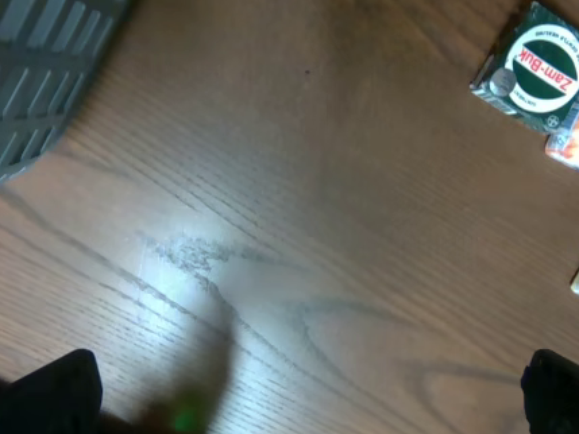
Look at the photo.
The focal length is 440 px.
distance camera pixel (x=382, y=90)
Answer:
12.2 inches
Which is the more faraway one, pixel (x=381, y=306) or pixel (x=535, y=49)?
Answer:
pixel (x=381, y=306)
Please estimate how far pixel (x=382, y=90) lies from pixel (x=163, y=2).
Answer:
6.3 inches
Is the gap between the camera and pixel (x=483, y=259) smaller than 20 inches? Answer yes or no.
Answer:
yes
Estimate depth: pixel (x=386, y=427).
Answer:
14.5 inches
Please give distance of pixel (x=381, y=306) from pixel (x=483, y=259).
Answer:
3.5 inches
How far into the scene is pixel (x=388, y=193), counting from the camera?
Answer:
12.8 inches
